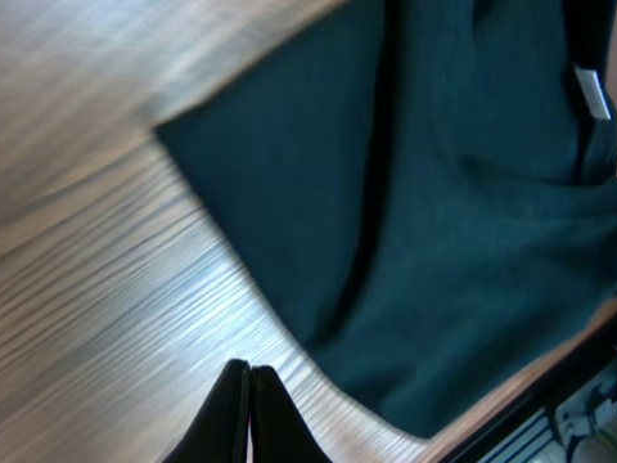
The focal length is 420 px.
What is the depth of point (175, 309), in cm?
22.8
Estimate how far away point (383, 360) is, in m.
0.269
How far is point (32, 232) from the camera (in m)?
0.191
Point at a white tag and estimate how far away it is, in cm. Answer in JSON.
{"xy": [588, 76], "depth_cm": 24.4}
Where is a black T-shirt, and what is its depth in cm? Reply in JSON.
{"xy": [396, 161], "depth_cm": 22.8}
